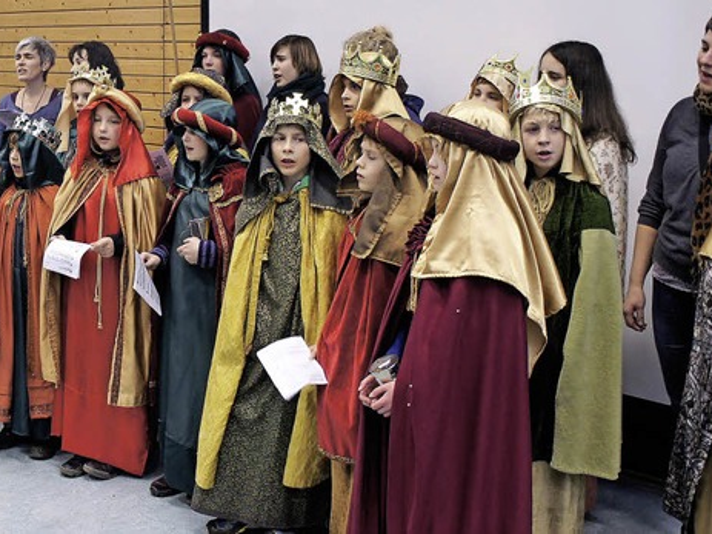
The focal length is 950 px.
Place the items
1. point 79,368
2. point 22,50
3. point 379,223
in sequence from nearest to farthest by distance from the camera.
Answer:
point 379,223 < point 79,368 < point 22,50

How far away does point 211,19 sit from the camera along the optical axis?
244 inches

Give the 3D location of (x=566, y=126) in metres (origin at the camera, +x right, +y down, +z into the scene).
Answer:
(0.68, -0.45, 3.06)

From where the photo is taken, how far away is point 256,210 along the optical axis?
342cm

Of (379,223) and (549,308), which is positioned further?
(379,223)

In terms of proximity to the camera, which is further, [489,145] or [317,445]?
[317,445]

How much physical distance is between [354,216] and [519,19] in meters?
1.90

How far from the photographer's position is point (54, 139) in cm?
432

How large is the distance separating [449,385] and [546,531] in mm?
1079

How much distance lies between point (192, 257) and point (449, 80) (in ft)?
6.32

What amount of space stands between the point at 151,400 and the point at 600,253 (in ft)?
6.79

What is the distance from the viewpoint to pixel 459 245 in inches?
90.1

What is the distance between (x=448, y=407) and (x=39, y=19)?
6.17 meters

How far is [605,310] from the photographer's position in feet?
9.73

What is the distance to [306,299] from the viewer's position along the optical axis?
3.35m

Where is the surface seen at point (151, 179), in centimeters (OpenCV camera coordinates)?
(-87, -37, 400)

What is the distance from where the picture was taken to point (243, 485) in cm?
345

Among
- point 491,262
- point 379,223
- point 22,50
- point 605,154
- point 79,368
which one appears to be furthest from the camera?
point 22,50

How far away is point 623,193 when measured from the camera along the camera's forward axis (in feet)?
11.8

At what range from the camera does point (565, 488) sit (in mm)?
3095

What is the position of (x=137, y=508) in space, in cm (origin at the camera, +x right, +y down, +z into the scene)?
(-89, 99, 386)

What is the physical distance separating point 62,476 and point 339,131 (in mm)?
1961

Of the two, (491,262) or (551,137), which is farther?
(551,137)
